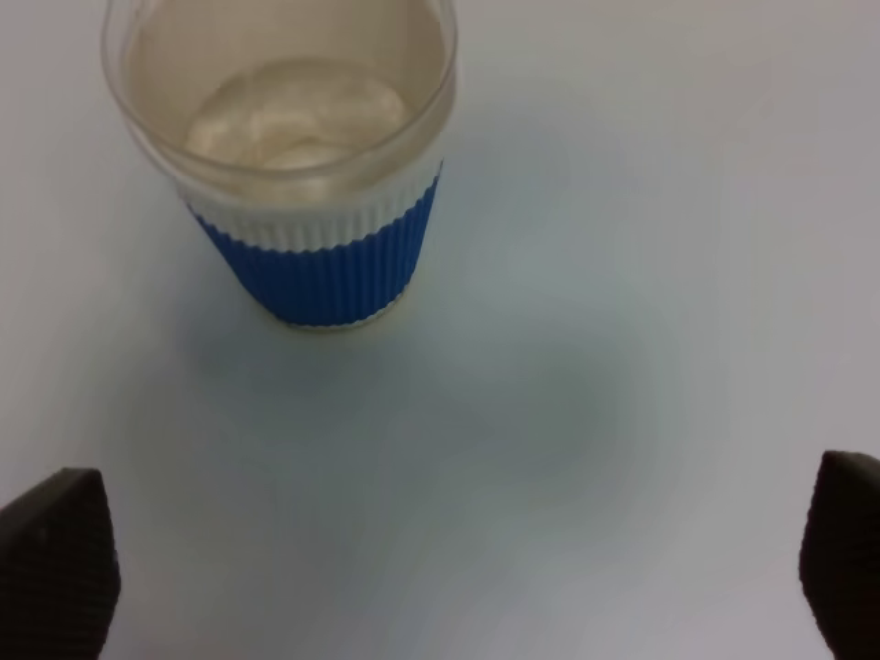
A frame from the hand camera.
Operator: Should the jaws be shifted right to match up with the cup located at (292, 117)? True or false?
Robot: False.
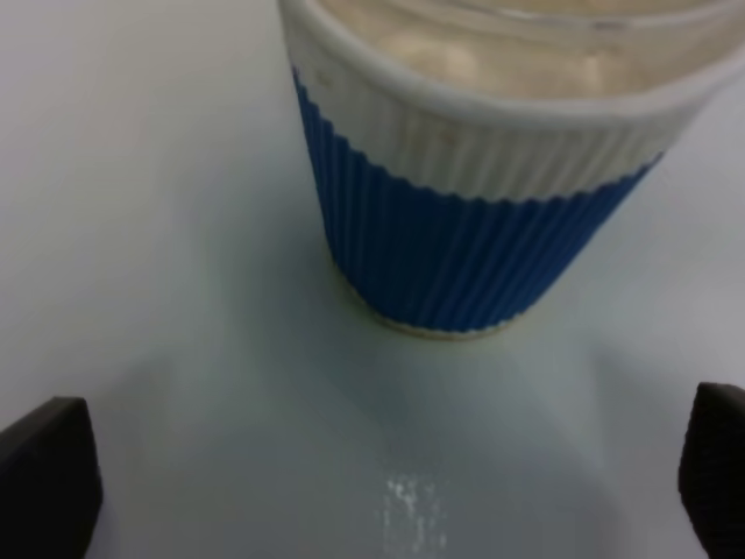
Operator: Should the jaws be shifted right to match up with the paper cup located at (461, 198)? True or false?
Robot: True.
